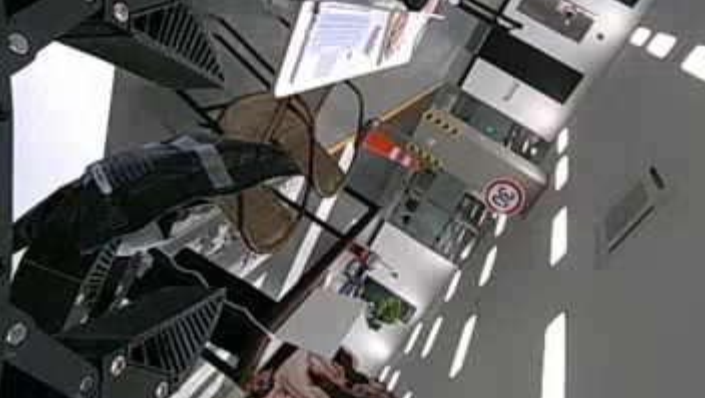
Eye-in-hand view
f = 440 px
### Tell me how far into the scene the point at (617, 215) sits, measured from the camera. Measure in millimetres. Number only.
4060

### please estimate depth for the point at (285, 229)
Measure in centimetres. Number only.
190.5

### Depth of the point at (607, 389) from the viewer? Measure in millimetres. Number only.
2730

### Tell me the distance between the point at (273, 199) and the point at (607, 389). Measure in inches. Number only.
98.0

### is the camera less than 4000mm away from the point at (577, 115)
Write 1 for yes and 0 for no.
0

